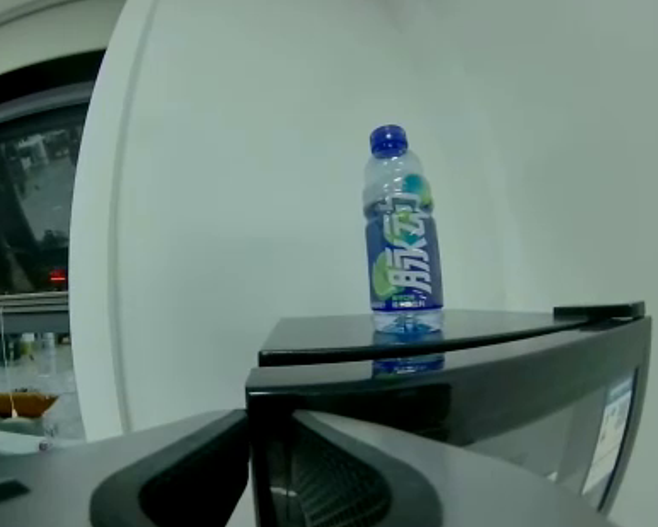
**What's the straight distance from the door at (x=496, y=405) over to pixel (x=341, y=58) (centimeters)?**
Approx. 91.8 cm.

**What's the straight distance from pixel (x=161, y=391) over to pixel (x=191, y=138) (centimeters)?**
Approx. 56.1 cm.

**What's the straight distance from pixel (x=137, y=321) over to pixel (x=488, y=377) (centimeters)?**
Approx. 55.2 cm.

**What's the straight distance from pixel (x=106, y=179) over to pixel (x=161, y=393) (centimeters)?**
Approx. 47.1 cm.

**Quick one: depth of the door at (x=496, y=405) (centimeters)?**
Approx. 13.3 cm.

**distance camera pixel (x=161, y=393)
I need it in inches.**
Approx. 16.0 in.

